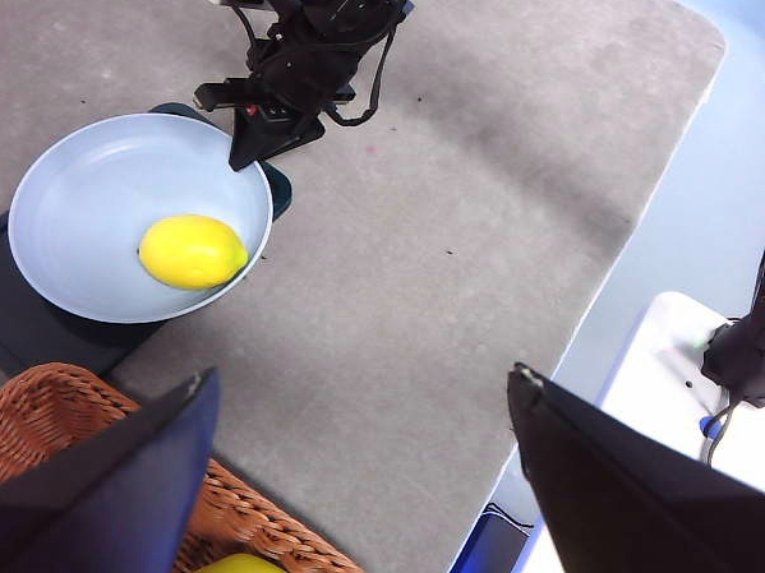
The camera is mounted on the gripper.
Along the gripper's pointing direction, the lemon at column 193, row 253 lies ahead of the fingertips by two hundred ninety-five millimetres.
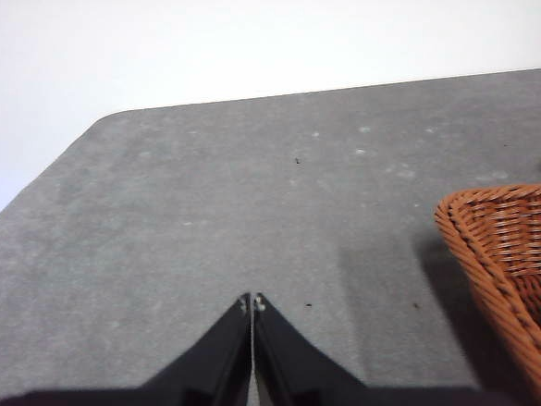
Along the gripper's pointing direction, the wicker basket at column 490, row 226 lies ahead of the fingertips by one hundred fifty-six millimetres.
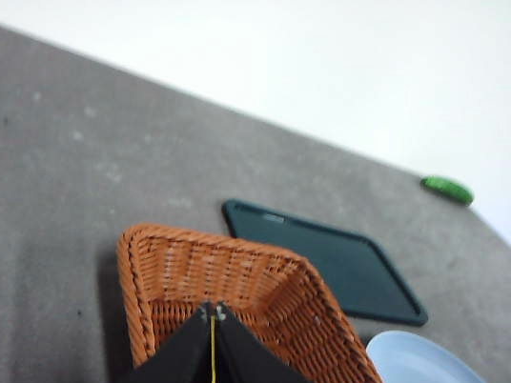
Along the gripper's pointing direction, the plate at column 417, row 369 lies ahead of the fingertips by two hundred seventy-seven millimetres.
